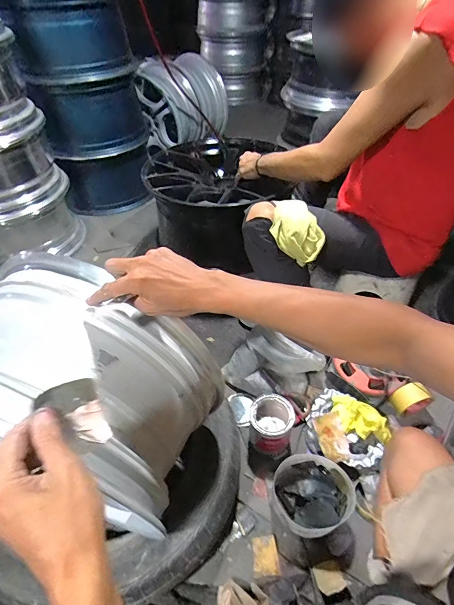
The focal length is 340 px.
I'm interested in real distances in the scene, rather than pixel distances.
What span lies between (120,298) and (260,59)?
225.7 centimetres

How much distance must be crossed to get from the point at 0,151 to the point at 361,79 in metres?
1.153

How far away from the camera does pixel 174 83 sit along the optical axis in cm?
155.3

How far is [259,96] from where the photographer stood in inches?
86.33

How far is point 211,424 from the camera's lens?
0.734 m

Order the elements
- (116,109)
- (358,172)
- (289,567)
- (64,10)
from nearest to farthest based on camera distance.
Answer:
(289,567)
(358,172)
(64,10)
(116,109)

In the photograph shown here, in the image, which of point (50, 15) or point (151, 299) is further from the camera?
point (50, 15)

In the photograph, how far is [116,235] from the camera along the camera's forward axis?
147.4cm

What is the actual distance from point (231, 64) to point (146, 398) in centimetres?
227.0

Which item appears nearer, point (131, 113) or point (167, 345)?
point (167, 345)

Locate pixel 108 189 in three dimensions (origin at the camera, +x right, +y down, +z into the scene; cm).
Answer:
(-52.7, -49.7, 156.3)

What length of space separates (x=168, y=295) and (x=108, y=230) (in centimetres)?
119.7

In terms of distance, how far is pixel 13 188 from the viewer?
4.126 ft

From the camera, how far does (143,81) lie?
1.538m

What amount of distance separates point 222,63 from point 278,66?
13.90 inches

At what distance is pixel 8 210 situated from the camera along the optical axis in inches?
50.33

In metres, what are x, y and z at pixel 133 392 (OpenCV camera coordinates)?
(-0.127, 0.123, 0.464)

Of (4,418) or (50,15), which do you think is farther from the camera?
(50,15)

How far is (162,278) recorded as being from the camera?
41.6 centimetres

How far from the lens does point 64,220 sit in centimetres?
143.1

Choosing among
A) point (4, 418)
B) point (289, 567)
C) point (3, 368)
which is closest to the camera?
point (4, 418)

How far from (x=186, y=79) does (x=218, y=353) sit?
4.252 feet

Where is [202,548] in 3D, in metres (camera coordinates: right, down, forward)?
(-0.045, 0.448, 0.600)
